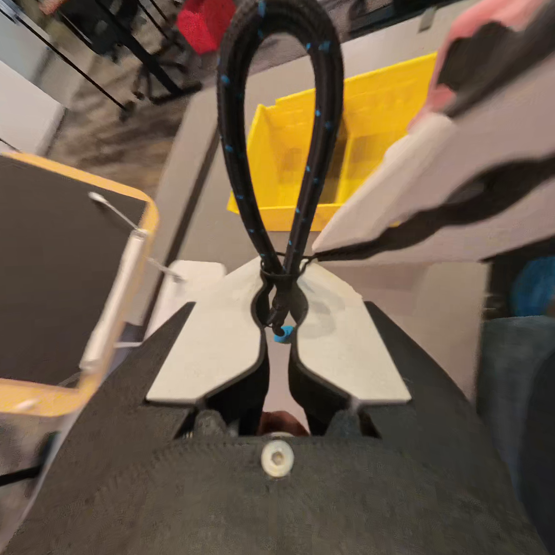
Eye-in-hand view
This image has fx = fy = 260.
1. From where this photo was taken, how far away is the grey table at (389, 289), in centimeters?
37.2 centimeters
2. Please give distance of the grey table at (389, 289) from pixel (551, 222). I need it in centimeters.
28.5 centimeters
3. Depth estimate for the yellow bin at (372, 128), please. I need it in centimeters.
44.5 centimeters
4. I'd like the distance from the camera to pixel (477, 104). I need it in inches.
2.9 inches
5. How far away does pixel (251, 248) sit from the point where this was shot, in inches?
20.3 inches
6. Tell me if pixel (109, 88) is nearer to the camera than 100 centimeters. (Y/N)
N
